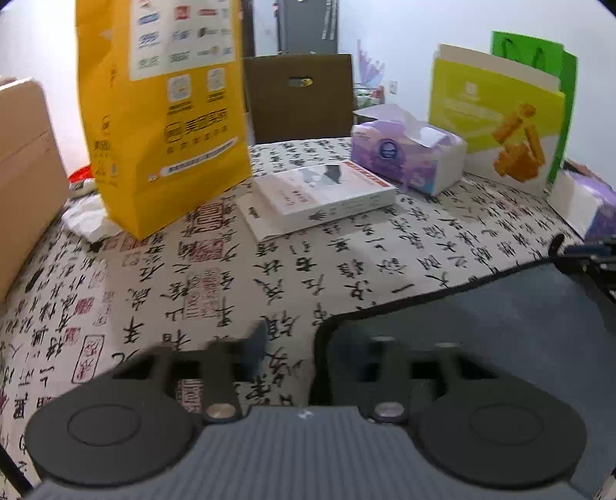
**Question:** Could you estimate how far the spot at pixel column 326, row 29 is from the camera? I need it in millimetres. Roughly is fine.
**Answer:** ~2192 mm

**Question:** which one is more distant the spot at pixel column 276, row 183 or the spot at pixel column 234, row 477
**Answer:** the spot at pixel column 276, row 183

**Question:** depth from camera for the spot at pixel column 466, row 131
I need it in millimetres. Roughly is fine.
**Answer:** ~349 mm

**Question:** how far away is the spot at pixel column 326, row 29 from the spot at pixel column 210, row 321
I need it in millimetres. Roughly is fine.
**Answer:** ~3062 mm

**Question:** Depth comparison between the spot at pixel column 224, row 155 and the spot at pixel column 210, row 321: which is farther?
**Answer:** the spot at pixel column 224, row 155

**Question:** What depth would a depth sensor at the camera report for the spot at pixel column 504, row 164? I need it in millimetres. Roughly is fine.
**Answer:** ~344 mm

